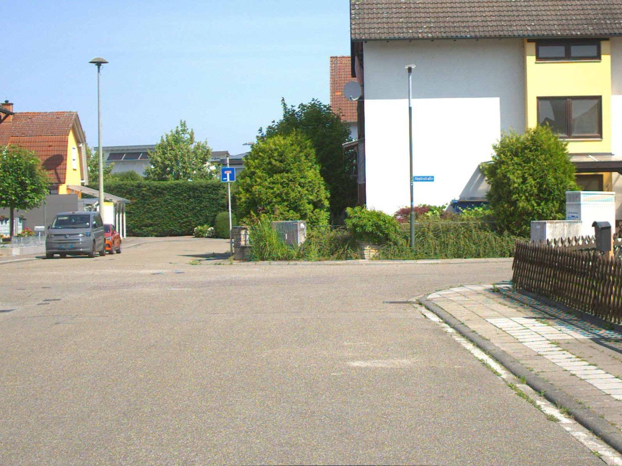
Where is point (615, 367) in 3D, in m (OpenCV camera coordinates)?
(2.73, 1.20, 11.91)

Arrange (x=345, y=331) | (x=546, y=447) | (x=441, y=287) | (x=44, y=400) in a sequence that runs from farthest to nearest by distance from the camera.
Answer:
(x=441, y=287) > (x=345, y=331) > (x=44, y=400) > (x=546, y=447)

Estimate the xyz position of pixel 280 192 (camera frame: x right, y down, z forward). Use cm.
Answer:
(-98, -132, 4296)

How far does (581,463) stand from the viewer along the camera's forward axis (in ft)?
25.4

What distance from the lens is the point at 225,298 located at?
69.5 ft

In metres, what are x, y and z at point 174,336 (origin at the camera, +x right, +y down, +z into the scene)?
(-1.54, 1.16, 15.08)

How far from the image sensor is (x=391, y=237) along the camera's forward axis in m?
35.9

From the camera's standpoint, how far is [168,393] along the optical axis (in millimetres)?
10469

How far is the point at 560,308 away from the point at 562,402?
7845 mm

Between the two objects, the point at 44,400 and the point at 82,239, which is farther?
the point at 82,239

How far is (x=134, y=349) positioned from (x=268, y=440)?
5.68 m

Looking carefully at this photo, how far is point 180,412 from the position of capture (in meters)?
9.58

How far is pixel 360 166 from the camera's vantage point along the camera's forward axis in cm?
4927

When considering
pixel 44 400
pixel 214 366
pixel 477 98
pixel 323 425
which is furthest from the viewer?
pixel 477 98

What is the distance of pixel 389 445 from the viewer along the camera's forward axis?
27.2ft

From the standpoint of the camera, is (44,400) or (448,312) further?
(448,312)

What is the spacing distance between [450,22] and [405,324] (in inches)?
1065

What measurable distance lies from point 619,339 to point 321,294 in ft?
27.6

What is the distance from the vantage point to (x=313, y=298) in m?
21.0

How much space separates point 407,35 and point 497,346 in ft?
94.1

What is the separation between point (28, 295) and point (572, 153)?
1745 centimetres

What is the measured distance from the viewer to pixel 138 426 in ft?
29.4

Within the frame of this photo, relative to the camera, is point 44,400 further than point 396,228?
No
